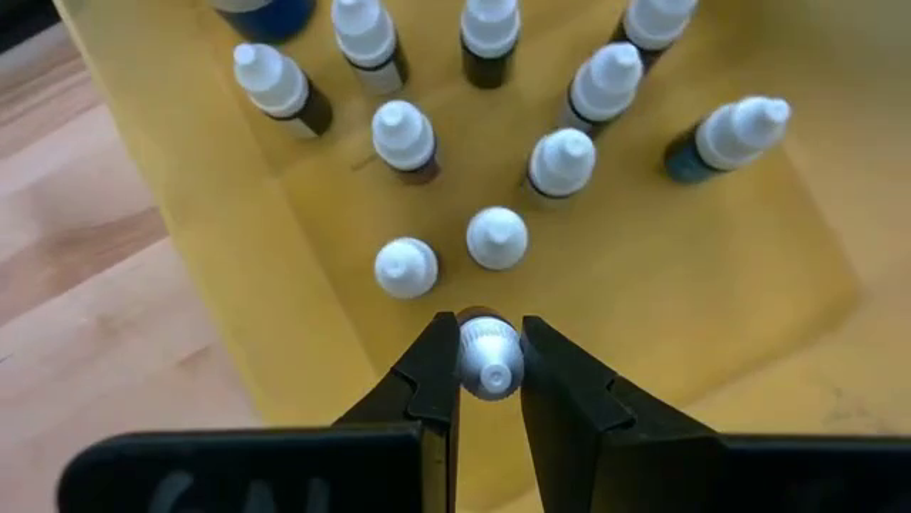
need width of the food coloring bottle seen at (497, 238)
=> I'd estimate 1.8 centimeters.
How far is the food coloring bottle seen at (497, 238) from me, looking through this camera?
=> 12.8 centimeters from the camera.
